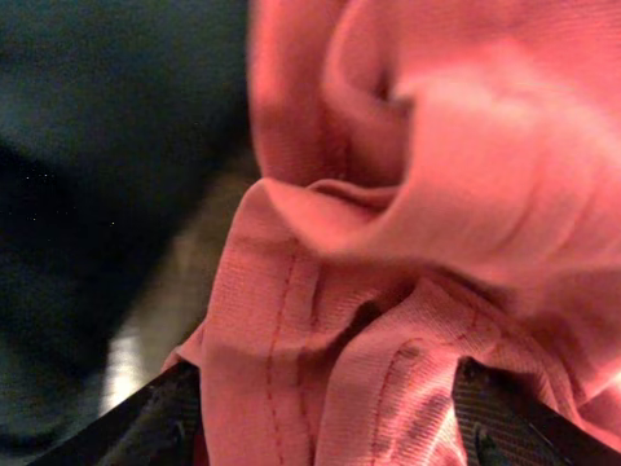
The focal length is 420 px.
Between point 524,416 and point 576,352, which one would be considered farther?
point 576,352

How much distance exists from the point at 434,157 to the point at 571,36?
0.032 m

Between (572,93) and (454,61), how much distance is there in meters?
0.022

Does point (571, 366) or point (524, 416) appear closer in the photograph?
point (524, 416)

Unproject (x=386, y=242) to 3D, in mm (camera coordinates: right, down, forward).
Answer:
(15, 2, 81)

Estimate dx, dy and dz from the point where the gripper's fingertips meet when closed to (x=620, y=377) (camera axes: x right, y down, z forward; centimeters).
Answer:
(7.0, 0.0, 0.0)

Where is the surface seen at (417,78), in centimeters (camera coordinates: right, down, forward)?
(2.0, -2.8, 7.6)

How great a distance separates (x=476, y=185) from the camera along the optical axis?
0.243ft

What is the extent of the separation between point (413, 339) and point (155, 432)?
0.051 m

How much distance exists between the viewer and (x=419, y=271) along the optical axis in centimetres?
8.7

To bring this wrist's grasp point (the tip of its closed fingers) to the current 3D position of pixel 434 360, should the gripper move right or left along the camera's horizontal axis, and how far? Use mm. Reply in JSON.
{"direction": "right", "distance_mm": 22}

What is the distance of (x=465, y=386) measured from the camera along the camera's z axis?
3.49 inches

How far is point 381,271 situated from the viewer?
0.087m

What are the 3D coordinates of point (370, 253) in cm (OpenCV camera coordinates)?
(1.2, 0.4, 8.3)

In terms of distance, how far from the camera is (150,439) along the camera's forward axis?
0.073 metres

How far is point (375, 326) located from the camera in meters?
0.087

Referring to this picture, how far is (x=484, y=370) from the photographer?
0.274 feet

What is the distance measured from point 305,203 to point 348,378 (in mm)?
38

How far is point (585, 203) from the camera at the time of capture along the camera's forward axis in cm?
7.5

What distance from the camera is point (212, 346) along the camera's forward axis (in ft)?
0.281

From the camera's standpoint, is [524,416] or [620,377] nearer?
[524,416]

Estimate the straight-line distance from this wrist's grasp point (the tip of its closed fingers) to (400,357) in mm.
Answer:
19

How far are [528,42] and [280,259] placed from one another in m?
0.061

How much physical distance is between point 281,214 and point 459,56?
0.044m
